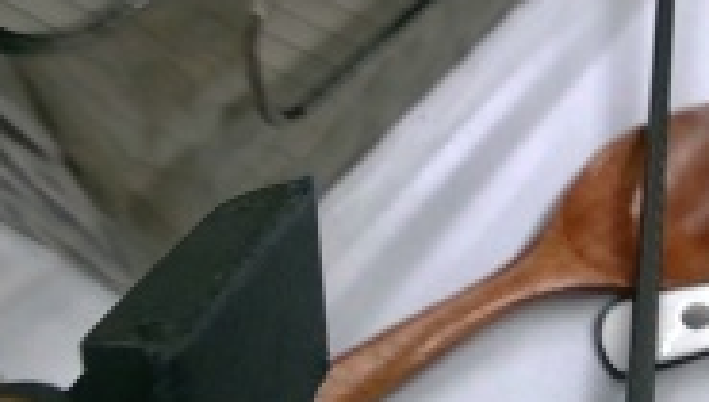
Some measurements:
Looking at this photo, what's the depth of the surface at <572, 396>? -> 0.165m.
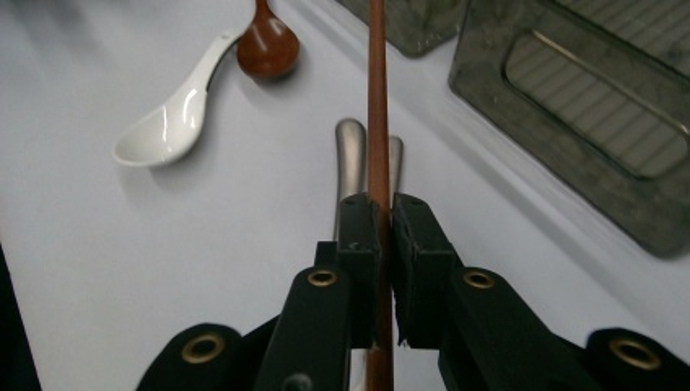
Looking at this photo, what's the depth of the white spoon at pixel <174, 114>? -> 0.212m.
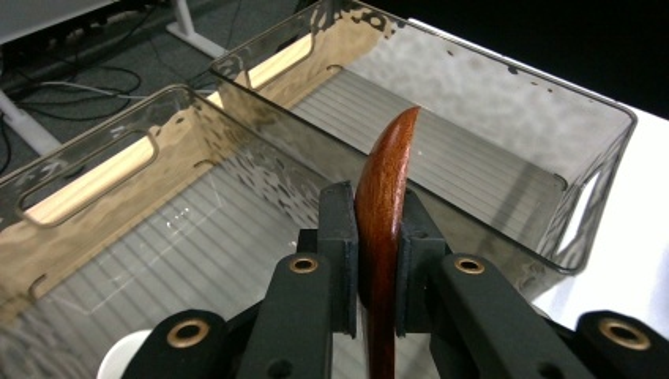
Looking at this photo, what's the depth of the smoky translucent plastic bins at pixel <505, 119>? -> 0.292m.
